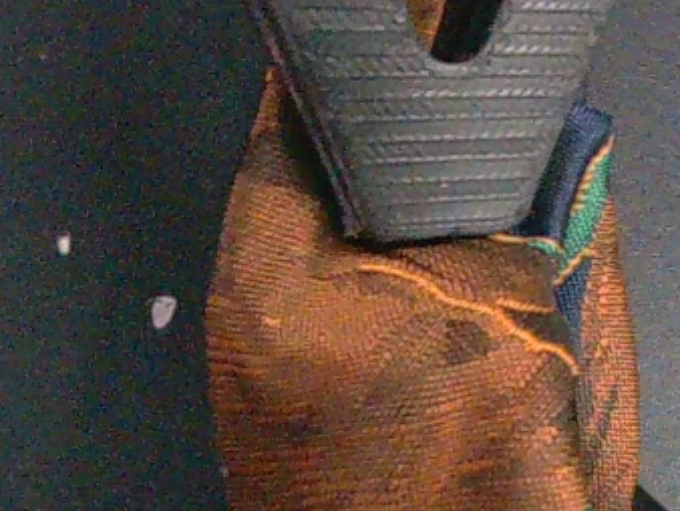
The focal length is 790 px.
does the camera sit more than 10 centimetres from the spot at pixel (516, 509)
nope
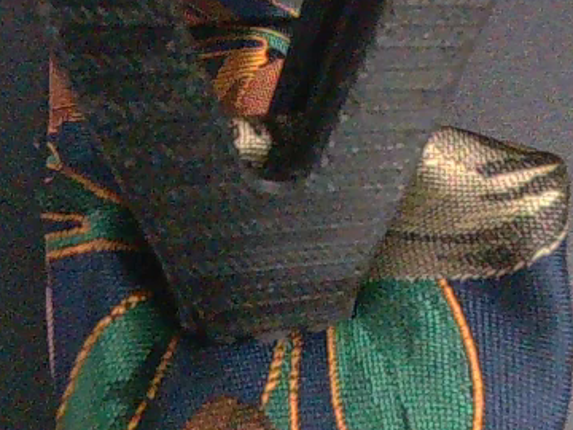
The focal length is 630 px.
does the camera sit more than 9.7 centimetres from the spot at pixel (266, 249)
nope
